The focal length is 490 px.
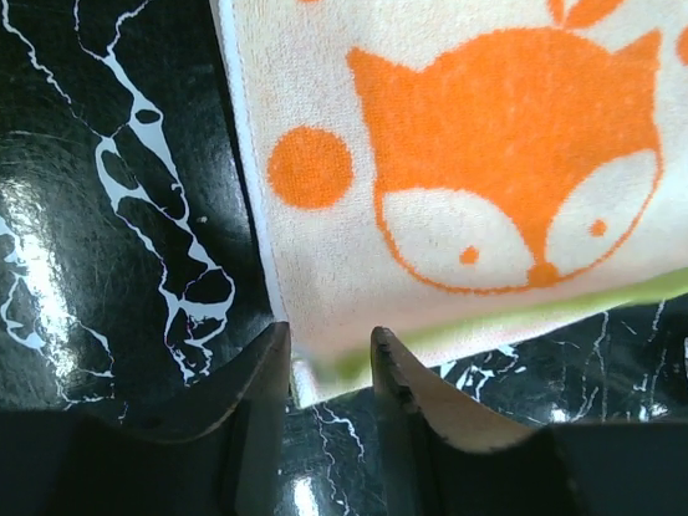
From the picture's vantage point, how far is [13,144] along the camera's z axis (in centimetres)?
14.5

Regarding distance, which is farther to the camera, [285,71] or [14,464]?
[285,71]

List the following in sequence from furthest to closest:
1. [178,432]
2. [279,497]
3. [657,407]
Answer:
[657,407] → [279,497] → [178,432]

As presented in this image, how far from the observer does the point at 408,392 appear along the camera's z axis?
0.300 feet

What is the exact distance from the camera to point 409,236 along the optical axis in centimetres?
19.5

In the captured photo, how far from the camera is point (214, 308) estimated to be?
178 mm

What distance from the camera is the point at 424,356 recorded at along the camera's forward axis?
21.1cm

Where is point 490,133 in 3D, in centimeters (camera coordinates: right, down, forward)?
(5.9, -5.0, 19.7)

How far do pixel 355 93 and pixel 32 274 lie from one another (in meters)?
0.124

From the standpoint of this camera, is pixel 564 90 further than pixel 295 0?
Yes

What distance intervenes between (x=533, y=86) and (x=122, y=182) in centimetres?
16.2

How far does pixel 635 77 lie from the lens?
220mm

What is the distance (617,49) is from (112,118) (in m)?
0.207

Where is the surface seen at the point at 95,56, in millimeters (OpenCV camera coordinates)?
(-76, -62, 149)

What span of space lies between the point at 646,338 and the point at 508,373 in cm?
9.6

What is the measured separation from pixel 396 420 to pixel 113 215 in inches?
4.89

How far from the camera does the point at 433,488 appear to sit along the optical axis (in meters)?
0.050

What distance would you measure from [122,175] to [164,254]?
0.029 meters

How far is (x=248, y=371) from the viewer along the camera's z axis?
0.101 metres

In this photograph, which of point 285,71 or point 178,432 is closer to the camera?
point 178,432

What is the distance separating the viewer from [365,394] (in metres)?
0.210

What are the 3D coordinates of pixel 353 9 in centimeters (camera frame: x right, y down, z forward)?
(0.3, -8.7, 17.1)

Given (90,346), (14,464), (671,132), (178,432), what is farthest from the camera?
(671,132)
